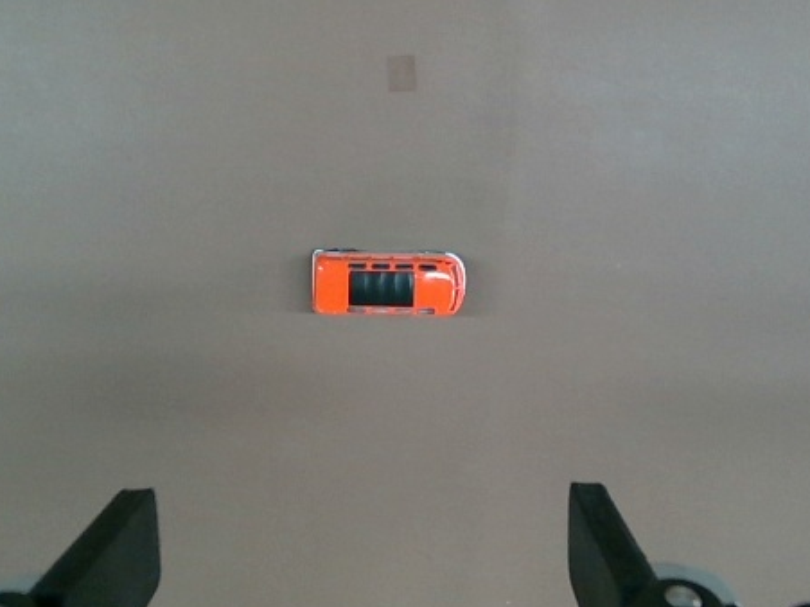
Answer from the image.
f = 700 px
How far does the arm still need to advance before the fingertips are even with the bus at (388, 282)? The bus at (388, 282): 37.6 cm.
